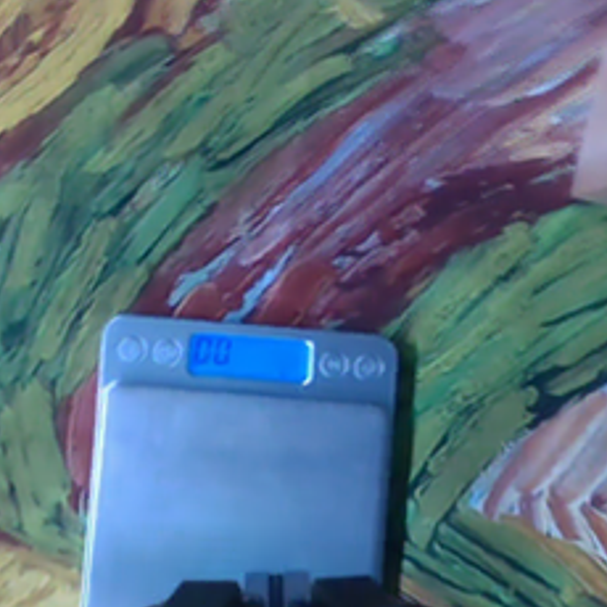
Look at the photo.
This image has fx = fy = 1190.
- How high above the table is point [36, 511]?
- 0 mm
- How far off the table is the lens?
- 433 mm
